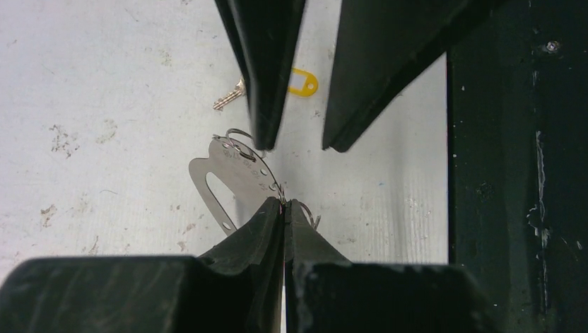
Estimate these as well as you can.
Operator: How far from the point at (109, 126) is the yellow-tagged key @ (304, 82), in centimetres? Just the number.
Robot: 18.6
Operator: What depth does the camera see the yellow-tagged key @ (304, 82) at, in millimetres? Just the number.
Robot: 268
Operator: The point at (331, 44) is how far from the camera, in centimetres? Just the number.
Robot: 27.2
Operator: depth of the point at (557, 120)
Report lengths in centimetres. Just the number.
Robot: 23.8
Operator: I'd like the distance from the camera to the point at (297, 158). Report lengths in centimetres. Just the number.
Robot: 25.8
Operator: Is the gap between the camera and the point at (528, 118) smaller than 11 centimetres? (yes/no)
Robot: no
